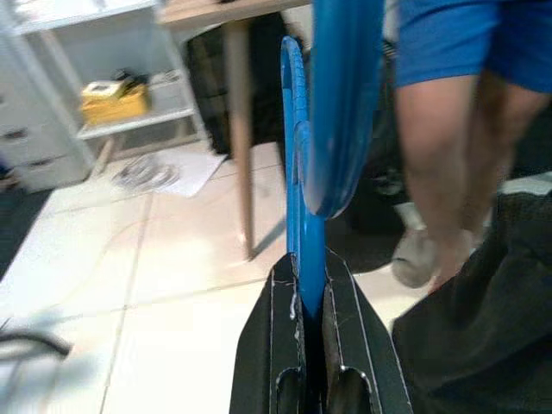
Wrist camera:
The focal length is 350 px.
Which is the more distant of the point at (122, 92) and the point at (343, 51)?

the point at (122, 92)

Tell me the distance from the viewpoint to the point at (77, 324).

40.1 inches

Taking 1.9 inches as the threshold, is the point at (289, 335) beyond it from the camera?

yes

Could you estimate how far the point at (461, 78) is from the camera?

21.5 inches

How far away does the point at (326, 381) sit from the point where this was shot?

2.8 inches

